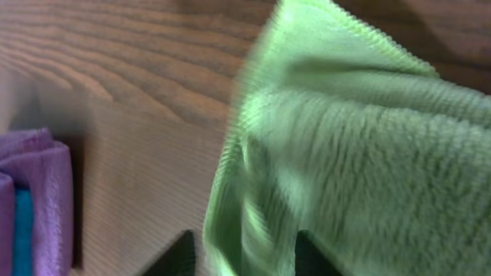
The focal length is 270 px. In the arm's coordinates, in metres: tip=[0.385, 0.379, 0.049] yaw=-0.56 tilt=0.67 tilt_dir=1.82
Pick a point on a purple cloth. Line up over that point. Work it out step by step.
Purple cloth: at (21, 154)
Going straight down, the gripper lands at: (272, 232)
Offset right in the picture ≈ -0.220 m
Offset up in the picture ≈ 0.032 m
Picture right, in the arm's axes = (cos(yaw), sin(yaw)) = (cos(-0.56), sin(-0.56)) = (0.847, -0.531)
Picture up, in the arm's axes = (-sin(yaw), cos(yaw)) = (0.531, 0.847)
Move = offset right * picture right + offset up * picture up = -0.220 * (0.847, -0.531) + 0.032 * (0.531, 0.847) = (-0.169, 0.144) m
Target = tip + move = (0.385, 0.379) + (-0.169, 0.144) = (0.216, 0.523) m
Distance to move = sqrt((-0.169)^2 + 0.144^2) = 0.222 m
Lined up before the move (within 0.02 m)? 0.222 >= 0.02, so no
